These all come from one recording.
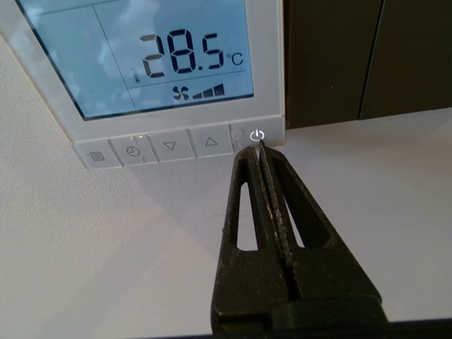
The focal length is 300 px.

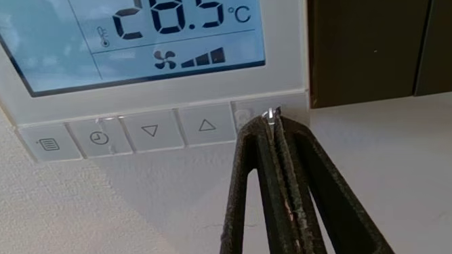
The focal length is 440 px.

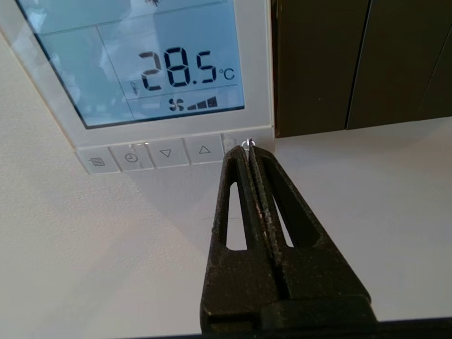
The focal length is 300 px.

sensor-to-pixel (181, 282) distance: 215 millimetres
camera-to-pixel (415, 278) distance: 211 millimetres
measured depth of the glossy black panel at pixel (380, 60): 114 millimetres
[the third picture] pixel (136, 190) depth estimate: 165 millimetres
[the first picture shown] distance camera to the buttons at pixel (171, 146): 121 millimetres
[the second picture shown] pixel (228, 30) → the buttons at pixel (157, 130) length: 38 millimetres
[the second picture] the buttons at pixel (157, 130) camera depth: 127 millimetres
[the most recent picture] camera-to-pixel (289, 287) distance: 68 millimetres
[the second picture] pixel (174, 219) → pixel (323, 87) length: 83 millimetres
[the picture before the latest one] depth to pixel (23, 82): 115 millimetres
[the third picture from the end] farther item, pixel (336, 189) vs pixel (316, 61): pixel (336, 189)
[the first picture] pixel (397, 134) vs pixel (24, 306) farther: pixel (24, 306)
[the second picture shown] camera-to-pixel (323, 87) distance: 124 millimetres
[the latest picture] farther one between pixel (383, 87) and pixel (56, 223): pixel (56, 223)
